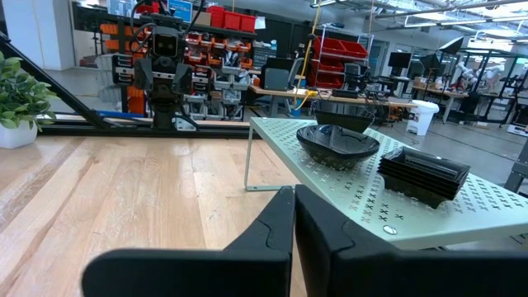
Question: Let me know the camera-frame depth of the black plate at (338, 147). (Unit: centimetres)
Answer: 28.0 centimeters

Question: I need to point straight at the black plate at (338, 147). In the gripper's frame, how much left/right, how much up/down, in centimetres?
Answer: right 6.6 centimeters; down 4.0 centimeters

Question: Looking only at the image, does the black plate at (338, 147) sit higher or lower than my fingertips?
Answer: higher

